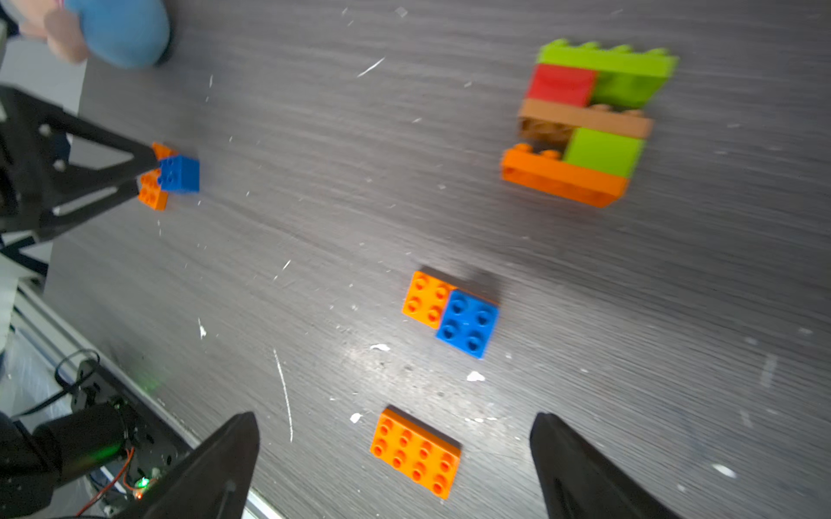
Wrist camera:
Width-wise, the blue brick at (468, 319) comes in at 0.03 meters.
